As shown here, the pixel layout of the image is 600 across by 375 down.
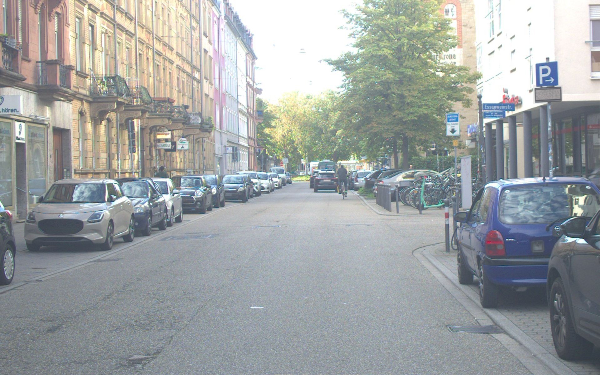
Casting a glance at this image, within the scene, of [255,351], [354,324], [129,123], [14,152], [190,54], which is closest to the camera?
[255,351]

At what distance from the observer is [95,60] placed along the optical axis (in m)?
41.5

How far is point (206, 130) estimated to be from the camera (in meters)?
69.0

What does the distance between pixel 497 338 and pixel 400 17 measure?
152 ft

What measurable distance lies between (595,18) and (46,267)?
20.8 m

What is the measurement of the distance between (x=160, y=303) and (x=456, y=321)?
11.5 feet

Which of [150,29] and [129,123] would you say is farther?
[150,29]

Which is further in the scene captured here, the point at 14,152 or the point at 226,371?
the point at 14,152

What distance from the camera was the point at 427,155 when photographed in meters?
65.7

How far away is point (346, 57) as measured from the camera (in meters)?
65.8

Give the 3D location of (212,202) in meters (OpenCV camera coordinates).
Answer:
(-3.20, 0.67, 39.93)

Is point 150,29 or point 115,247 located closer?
point 115,247

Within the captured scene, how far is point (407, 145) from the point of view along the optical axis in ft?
203

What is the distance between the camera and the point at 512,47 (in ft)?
139

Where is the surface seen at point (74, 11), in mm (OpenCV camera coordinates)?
(-7960, -6092, 38058)

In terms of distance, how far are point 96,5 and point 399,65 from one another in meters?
25.2

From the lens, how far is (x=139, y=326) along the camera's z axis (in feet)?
34.6

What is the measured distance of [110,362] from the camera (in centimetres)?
862

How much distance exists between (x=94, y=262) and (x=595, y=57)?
1920 cm

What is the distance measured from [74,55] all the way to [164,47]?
65.4 ft

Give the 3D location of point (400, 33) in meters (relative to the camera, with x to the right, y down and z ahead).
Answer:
(5.66, -8.25, 59.26)

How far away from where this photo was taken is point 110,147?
4370 cm

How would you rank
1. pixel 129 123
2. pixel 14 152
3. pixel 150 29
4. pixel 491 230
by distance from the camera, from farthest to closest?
pixel 150 29
pixel 129 123
pixel 14 152
pixel 491 230
